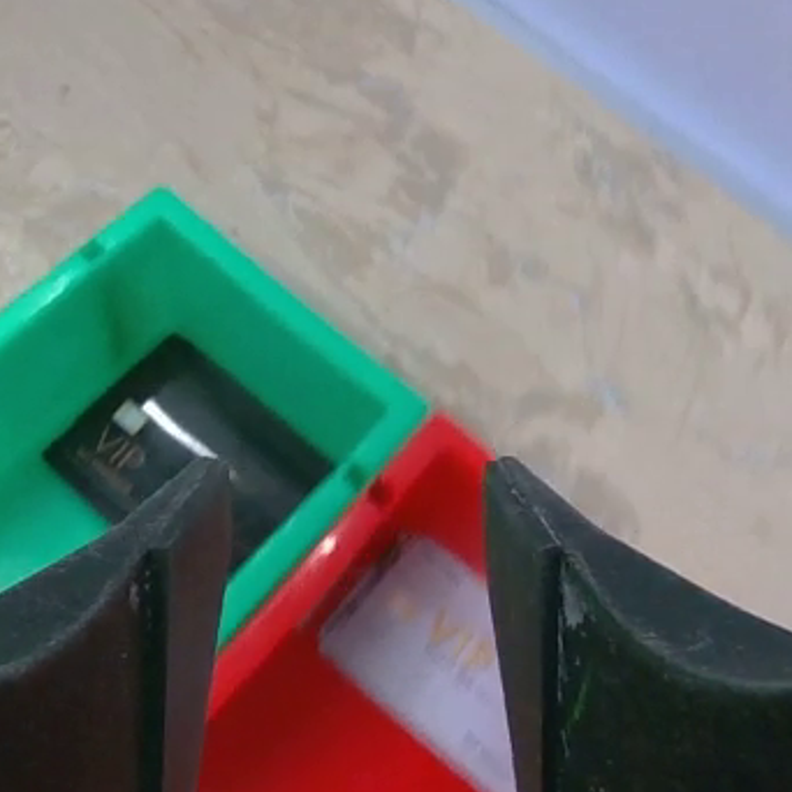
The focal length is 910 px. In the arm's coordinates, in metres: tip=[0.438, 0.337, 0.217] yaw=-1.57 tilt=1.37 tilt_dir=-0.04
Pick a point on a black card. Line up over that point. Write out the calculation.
Black card: pixel (174, 408)
Spot straight below the gripper: (286, 630)
Offset right in the image ≈ -0.040 m
Offset up in the image ≈ 0.096 m
Image right, in the arm's axes = (cos(yaw), sin(yaw)) = (cos(-1.57), sin(-1.57)) = (0.001, -1.000)
Image up, in the arm's axes = (-sin(yaw), cos(yaw)) = (1.000, 0.001)
Move = offset right × image right + offset up × image up = -0.040 × (0.001, -1.000) + 0.096 × (1.000, 0.001) = (0.096, 0.040) m
New position = tip + move = (0.438, 0.337) + (0.096, 0.040) = (0.534, 0.377) m
Distance to move = √(0.096² + 0.040²) = 0.104 m
Already lined up (within 0.02 m)? 0.104 ≥ 0.02, so no
